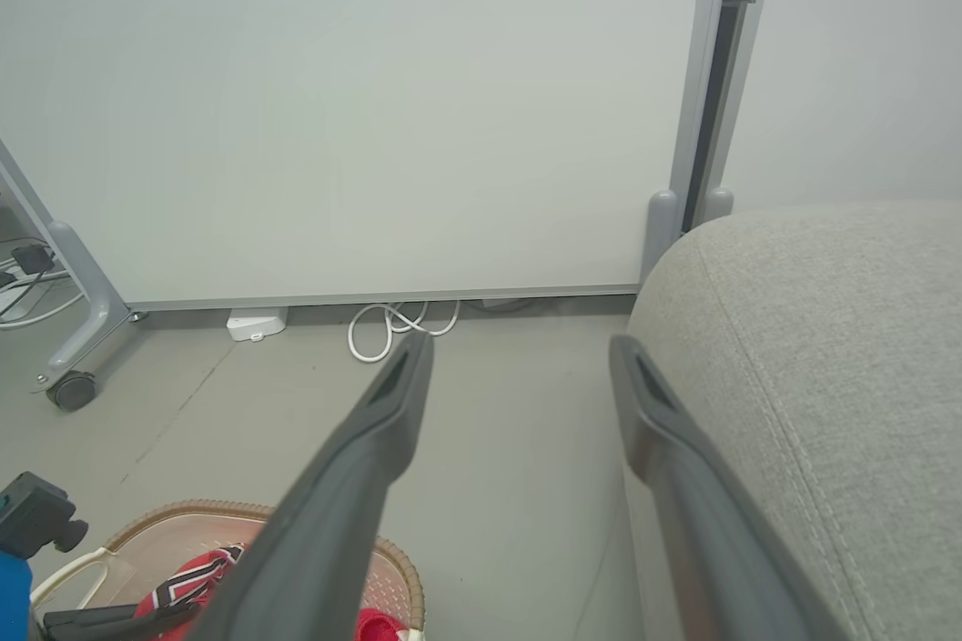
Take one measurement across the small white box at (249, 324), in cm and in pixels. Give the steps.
True size ≈ 9.9 cm
Opposite edges: (227, 325), (285, 323)
Size in the image = √((285 - 227)² + (325 - 323)²) = 58 px
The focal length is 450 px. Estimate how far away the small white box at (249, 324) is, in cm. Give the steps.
Depth = focal length × true size / size in the image = 450 × 9.9 / 58 = 76.8 cm
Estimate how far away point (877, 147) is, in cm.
58.1
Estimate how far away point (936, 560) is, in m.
0.140
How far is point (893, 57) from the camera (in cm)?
51.1
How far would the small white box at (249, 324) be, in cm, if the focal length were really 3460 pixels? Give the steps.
Depth = focal length × true size / size in the image = 3460 × 9.9 / 58 = 590.6 cm
